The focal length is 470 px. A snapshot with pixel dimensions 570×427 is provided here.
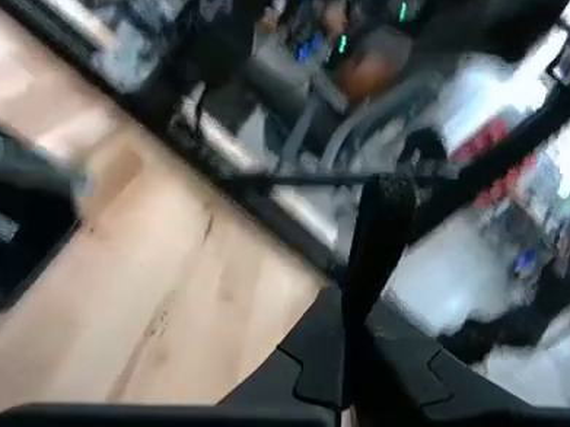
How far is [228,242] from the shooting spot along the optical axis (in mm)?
570

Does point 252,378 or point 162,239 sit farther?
point 162,239

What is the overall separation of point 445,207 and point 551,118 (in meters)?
0.17

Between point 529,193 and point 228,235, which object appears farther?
point 529,193

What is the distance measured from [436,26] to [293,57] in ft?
7.84

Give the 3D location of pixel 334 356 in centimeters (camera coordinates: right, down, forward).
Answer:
(0.8, 2.2, 7.1)

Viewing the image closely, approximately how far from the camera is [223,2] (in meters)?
0.54

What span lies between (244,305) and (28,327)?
0.23 meters

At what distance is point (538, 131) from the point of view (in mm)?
573

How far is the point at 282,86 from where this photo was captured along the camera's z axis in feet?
7.88

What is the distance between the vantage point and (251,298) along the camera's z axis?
524 millimetres

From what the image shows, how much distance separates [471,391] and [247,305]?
1.506ft

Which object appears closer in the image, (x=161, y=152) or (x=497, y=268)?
(x=161, y=152)

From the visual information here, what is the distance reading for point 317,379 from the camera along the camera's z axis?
0.209 ft

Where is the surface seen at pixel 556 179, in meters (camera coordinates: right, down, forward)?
(2.600, -0.322, 4.399)

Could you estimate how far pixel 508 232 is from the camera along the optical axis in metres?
4.76

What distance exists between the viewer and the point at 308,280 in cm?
65.8

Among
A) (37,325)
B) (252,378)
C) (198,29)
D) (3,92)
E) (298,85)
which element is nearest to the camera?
(252,378)

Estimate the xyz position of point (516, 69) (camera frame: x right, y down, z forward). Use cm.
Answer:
(13.3, -8.2, 26.5)

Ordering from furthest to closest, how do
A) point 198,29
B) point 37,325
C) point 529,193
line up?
1. point 529,193
2. point 198,29
3. point 37,325

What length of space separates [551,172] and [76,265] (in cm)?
488.6

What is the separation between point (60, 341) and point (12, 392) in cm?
4.9

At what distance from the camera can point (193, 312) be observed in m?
0.44
